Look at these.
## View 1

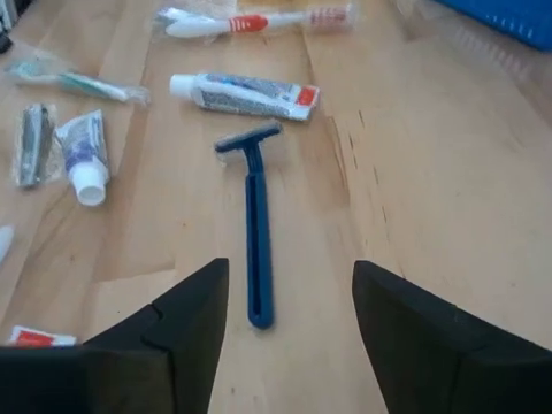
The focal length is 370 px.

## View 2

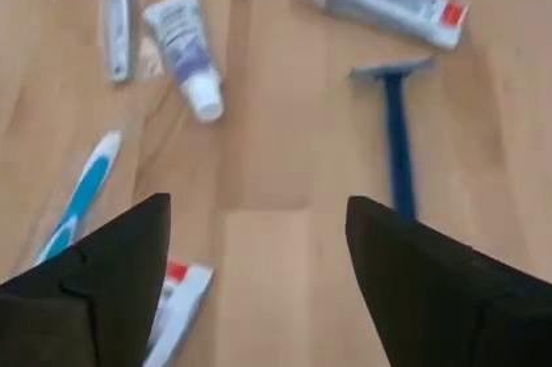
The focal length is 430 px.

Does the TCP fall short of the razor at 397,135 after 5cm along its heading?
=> Yes
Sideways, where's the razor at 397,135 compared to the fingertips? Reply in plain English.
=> The lateral offset of the razor at 397,135 from the gripper fingertips is 7.4cm right.
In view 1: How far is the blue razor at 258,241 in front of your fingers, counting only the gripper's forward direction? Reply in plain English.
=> The forward offset of the blue razor at 258,241 from the gripper's fingertips along the gripper's pointing direction is 6.8cm.
